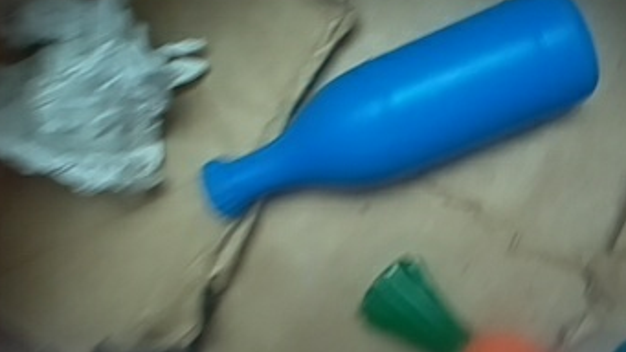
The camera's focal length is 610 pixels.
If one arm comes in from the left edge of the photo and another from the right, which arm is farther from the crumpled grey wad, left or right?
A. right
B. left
A

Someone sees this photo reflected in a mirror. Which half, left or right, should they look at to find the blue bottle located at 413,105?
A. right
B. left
B

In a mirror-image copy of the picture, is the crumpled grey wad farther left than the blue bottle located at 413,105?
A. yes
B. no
B

